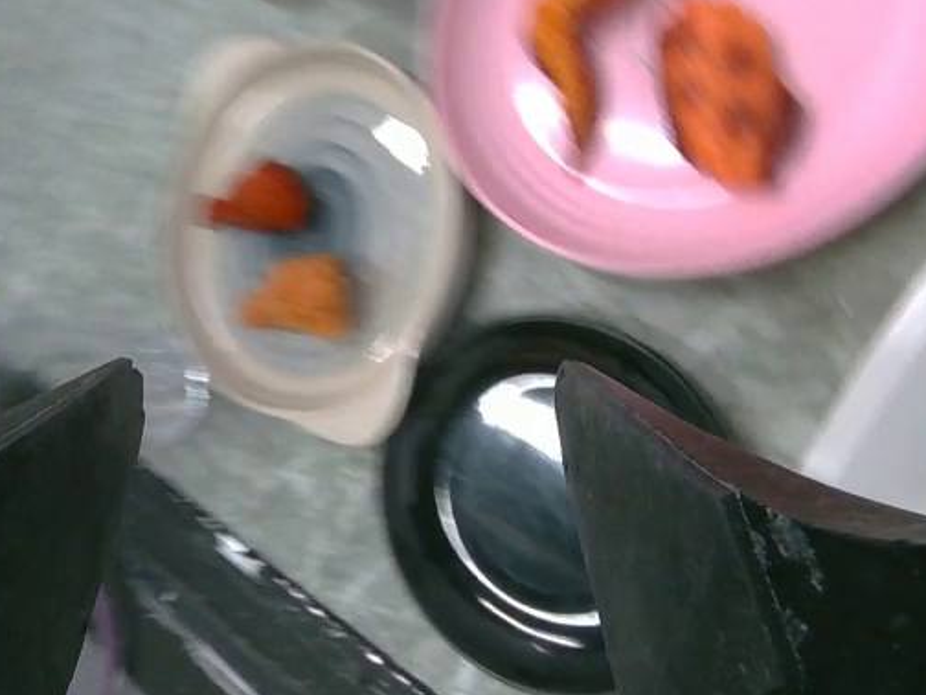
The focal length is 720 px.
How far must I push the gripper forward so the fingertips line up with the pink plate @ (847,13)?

15.1 centimeters

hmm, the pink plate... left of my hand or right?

right

